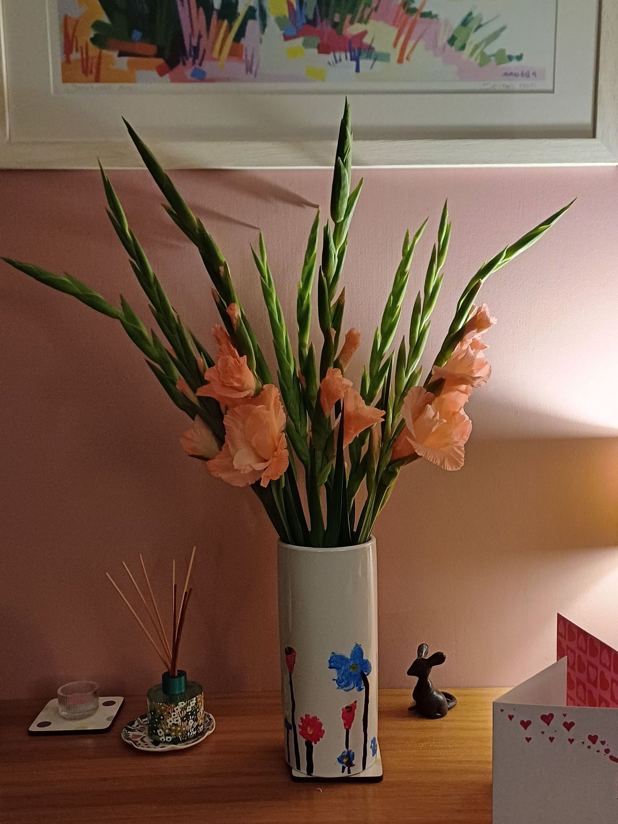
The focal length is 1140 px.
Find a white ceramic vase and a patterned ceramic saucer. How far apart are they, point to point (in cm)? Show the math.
White ceramic vase: at (328, 658), depth ~ 114.2 cm
Patterned ceramic saucer: at (148, 745), depth ~ 120.2 cm
Gap across the image ~ 21.5 cm
Depth gap = 120.2 - 114.2 = 6.0 cm
Straight-line distance = sqrt(gap across the image**2 + depth gap**2) = sqrt(21.5**2 + 6.0**2) = 22.3 cm
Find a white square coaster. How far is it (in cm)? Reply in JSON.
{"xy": [79, 725], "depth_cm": 124.9}
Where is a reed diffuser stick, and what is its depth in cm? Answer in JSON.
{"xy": [155, 615], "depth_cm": 130.4}
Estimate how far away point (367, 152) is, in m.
1.31
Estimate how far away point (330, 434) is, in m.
1.13
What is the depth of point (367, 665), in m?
1.15
